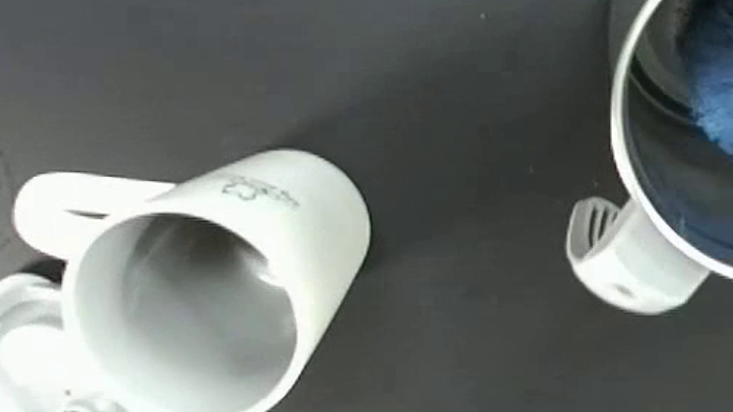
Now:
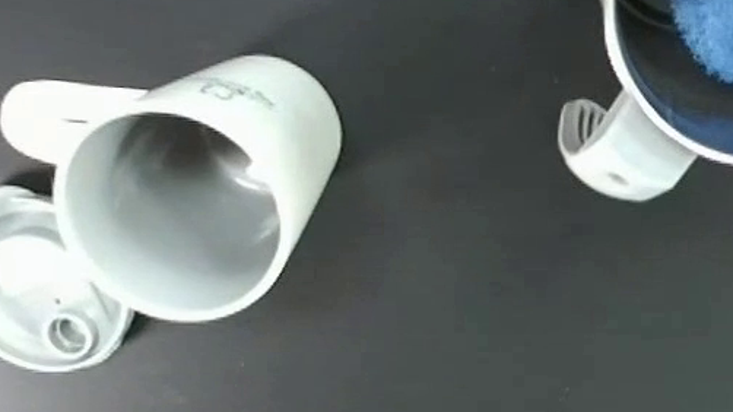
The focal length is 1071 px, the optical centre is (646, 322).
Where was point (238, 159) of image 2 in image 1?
[259, 258]
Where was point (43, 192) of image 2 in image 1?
[57, 284]
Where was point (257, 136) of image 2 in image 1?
[276, 238]
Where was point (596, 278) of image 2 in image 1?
[627, 386]
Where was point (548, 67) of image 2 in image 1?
[587, 169]
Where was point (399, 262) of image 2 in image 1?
[422, 363]
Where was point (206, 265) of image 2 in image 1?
[220, 367]
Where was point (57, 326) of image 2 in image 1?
out of view
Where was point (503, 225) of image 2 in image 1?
[532, 329]
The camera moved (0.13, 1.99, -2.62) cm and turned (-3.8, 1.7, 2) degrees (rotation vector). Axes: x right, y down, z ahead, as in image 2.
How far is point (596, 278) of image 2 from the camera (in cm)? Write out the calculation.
In image 1: (627, 386)
Lens distortion: small
Corrected for the turn = (627, 386) rotated by (3.8, -1.7, -2) degrees = (596, 316)
Shift in y = 316 - 278 = 38 px
Pixels from centre = 316 - 322 = -6 px
Depth = (focal length · move down - pixels from centre · move ahead) / shift = (1071 · 1.99 - (-6) · (-2.62)) / 38 = (2131.29 - 15.72) / 38 = 2115.57 / 38 = 55.7 cm
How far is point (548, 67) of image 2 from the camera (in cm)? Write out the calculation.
In image 1: (587, 169)
Lens distortion: small
Corrected for the turn = (587, 169) rotated by (3.8, -1.7, -2) degrees = (548, 98)
Shift in y = 98 - 67 = 31 px
Pixels from centre = 98 - 322 = -224 px
Depth = (focal length · move down - pixels from centre · move ahead) / shift = (1071 · 1.99 - (-224) · (-2.62)) / 31 = (2131.29 - 586.88) / 31 = 1544.41 / 31 = 49.8 cm
